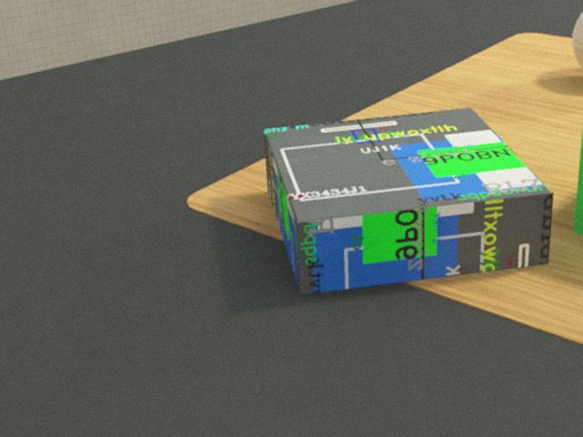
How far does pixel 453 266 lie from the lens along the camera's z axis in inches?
18.89

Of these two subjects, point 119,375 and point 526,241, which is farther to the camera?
point 526,241

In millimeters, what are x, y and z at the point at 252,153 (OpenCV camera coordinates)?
(-26, -44, 645)

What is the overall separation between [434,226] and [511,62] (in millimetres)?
364

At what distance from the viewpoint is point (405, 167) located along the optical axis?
1.658ft

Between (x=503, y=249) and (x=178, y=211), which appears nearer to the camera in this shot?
(x=503, y=249)

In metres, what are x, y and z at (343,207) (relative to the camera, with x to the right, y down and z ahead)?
(0.025, -0.006, 0.467)

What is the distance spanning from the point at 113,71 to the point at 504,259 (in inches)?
18.00

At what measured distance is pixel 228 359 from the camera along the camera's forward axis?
1.410 feet

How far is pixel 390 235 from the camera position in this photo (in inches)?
18.38

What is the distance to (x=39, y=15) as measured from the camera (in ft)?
9.480

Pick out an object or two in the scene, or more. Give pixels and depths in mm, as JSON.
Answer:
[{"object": "box", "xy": [404, 200], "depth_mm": 470}]

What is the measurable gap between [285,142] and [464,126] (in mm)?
104

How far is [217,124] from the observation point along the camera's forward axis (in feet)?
2.293

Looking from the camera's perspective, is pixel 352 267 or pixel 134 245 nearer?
pixel 352 267

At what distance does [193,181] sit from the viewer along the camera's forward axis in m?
0.608

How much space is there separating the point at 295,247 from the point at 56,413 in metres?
0.140

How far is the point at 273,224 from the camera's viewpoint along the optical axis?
1.792 ft
